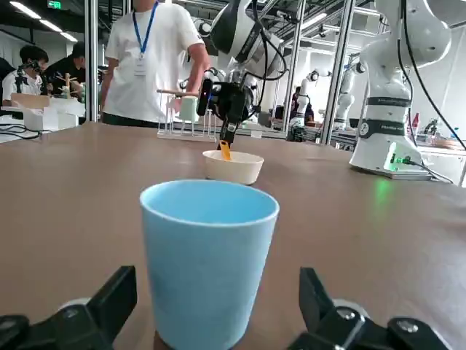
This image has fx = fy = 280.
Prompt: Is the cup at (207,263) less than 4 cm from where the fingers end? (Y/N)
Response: Y

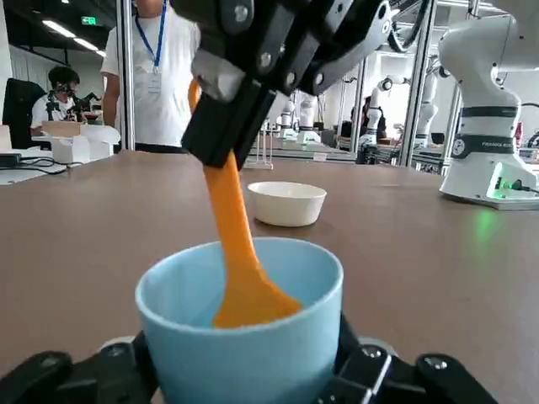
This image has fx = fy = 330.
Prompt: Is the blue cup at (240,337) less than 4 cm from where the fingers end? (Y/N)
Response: N

